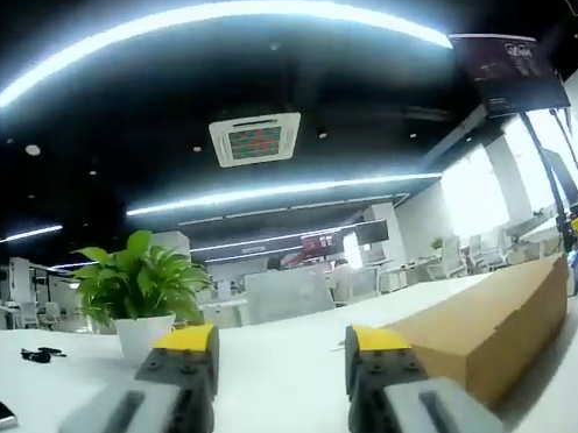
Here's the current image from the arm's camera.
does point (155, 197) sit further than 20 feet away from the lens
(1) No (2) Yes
1
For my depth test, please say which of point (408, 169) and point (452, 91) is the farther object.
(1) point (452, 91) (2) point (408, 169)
2
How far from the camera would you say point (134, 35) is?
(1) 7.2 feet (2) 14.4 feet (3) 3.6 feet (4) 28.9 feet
3
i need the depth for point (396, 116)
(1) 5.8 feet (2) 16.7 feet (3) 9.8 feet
3
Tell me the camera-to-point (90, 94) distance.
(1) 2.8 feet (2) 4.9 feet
2
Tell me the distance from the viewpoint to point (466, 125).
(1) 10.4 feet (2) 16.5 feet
1
